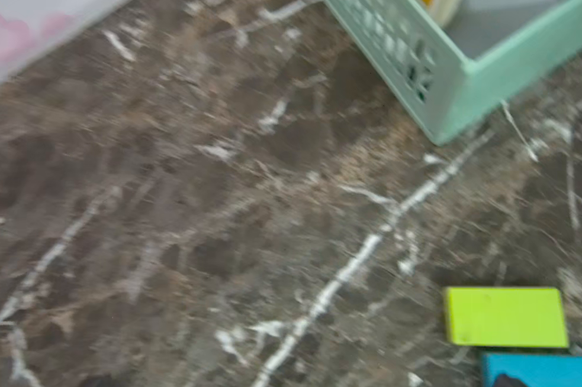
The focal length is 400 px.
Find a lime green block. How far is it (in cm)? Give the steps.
Pixel: (494, 316)
Edges: (447, 317), (564, 317)
Span in pixels = 564 - 447 = 117 px
True span: about 6.5 cm
Distance from the camera = focal length * true span / span in pixels = 400 * 6.5 / 117 = 22.2 cm
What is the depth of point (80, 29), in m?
0.356
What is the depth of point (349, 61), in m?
0.306
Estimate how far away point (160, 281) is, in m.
0.276
